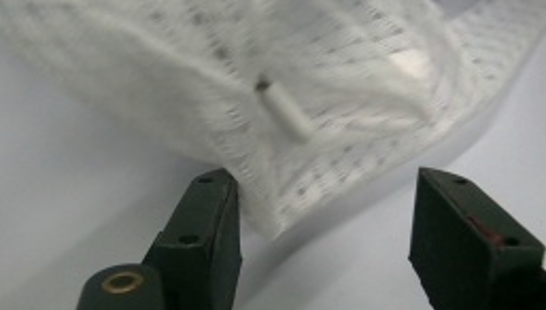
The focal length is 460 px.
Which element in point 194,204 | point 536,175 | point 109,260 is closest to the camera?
point 194,204

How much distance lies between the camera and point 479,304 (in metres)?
0.072

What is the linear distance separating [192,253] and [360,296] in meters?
0.079

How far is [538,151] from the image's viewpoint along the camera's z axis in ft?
0.514

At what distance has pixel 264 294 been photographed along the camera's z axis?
0.433 feet

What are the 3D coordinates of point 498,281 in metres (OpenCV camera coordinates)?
(0.035, 0.019, 0.069)

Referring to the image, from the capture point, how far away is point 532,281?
0.225 ft

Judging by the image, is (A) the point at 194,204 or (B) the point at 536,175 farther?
(B) the point at 536,175

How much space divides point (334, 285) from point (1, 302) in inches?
3.68

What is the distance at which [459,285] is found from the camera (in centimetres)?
7.8

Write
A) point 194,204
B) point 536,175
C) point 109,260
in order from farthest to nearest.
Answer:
point 536,175, point 109,260, point 194,204

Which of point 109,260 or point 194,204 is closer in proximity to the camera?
point 194,204

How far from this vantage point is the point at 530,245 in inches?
2.72

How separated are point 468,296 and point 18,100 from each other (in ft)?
0.436

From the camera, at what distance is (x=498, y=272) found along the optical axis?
0.068m

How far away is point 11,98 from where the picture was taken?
5.49 inches

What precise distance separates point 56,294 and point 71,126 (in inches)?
1.94

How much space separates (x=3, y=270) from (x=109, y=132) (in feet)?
0.159

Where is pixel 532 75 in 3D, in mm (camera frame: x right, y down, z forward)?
(93, -29, 165)

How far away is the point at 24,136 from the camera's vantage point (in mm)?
137

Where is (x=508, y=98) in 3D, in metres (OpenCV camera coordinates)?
(0.083, -0.020, 0.162)

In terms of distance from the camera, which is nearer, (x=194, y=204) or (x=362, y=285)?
(x=194, y=204)
